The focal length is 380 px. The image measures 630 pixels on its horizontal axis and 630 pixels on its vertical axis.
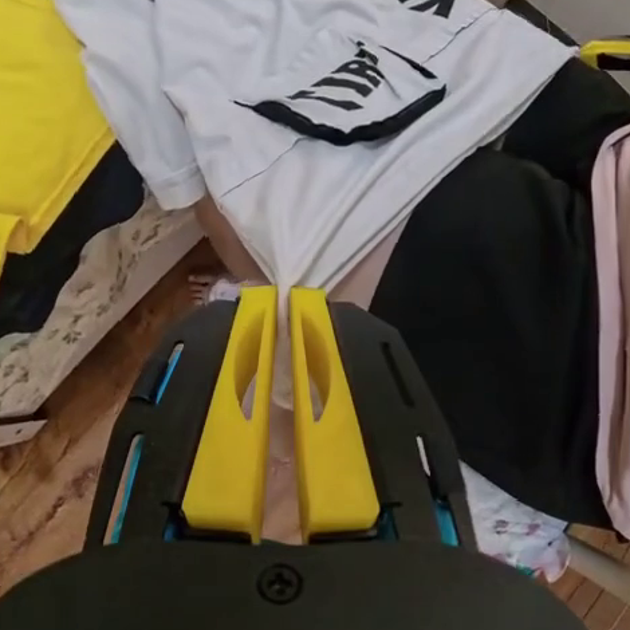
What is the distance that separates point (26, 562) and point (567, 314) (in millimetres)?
1147

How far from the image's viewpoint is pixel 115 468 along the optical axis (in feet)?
0.217

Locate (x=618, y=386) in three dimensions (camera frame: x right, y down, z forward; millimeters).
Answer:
(183, 45, 185)

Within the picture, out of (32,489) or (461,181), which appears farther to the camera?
(32,489)

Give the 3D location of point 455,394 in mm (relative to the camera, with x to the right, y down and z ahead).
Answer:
(92, 52, 237)

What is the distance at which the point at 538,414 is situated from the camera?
21.3cm

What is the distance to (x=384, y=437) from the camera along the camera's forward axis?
0.254 ft

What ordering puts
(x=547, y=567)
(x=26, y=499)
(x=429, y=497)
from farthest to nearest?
(x=26, y=499), (x=547, y=567), (x=429, y=497)

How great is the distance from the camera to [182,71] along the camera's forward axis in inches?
10.34

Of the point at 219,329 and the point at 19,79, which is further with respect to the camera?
the point at 19,79

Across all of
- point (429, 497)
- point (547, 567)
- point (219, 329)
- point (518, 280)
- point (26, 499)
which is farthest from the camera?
point (26, 499)

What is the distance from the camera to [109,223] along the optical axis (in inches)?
12.92

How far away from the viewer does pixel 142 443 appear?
71mm

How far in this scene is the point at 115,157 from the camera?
281 mm

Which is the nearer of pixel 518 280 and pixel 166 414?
pixel 166 414

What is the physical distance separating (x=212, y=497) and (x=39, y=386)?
0.539 metres

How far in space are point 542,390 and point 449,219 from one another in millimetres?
121

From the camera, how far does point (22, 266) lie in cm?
26.4

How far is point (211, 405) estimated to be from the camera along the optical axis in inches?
3.17

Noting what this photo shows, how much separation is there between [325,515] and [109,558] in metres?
0.038

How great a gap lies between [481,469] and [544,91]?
337 mm

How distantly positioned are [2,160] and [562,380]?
1.428 feet

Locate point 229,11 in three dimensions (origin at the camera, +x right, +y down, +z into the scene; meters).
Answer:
(-0.080, -0.293, 0.289)
